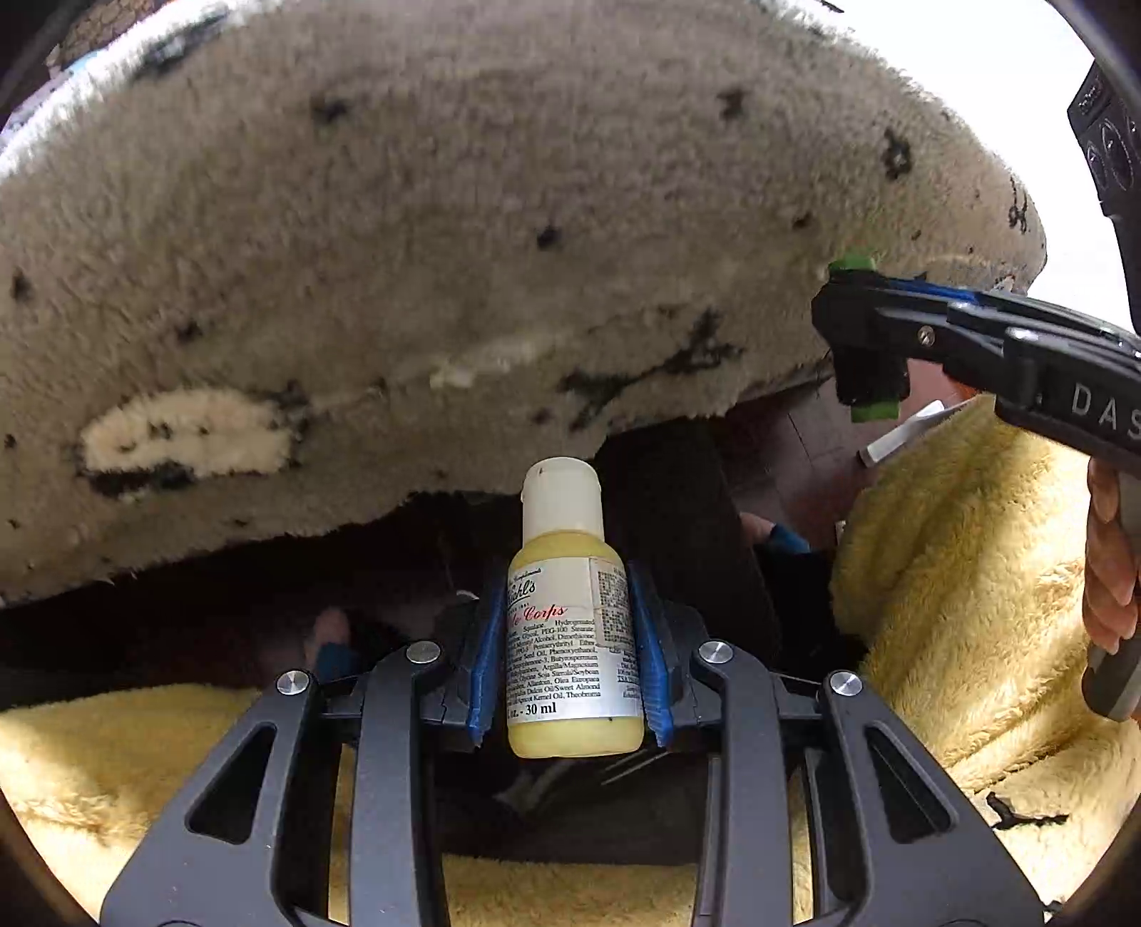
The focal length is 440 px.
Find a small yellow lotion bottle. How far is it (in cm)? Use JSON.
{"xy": [566, 642], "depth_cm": 8.8}
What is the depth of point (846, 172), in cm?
11.3
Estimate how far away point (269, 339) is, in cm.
9.3
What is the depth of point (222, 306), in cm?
7.7
